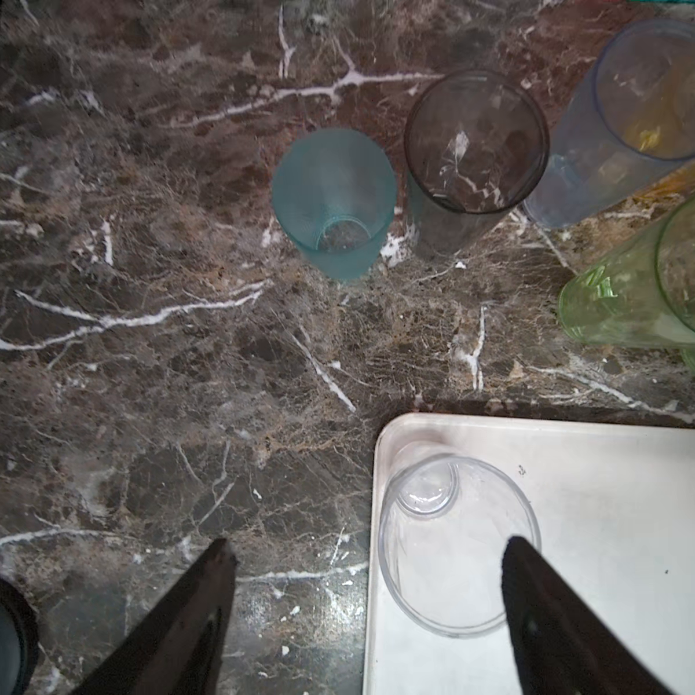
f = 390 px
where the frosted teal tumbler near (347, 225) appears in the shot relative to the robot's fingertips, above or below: above
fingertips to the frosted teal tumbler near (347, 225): 30 cm
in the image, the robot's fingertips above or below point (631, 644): above
